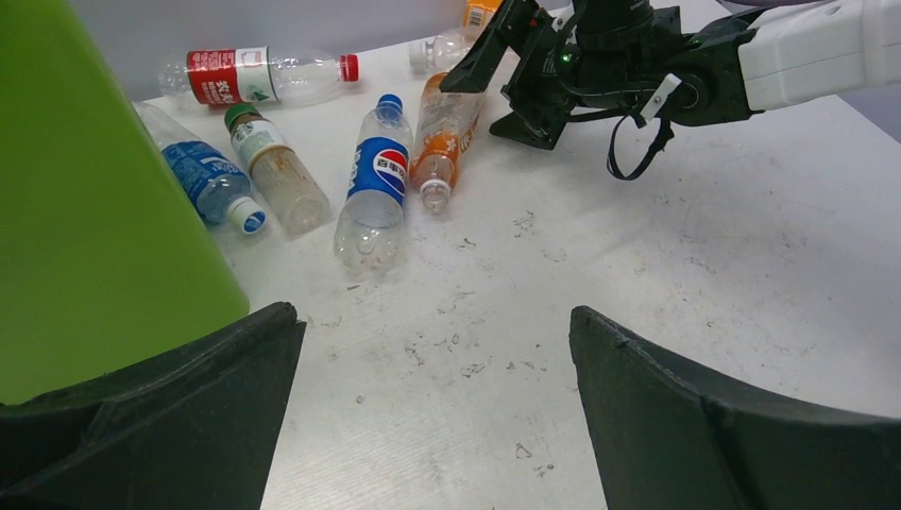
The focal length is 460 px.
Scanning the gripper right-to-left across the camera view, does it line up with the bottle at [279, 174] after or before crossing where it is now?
After
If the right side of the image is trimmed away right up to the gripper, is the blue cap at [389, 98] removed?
No
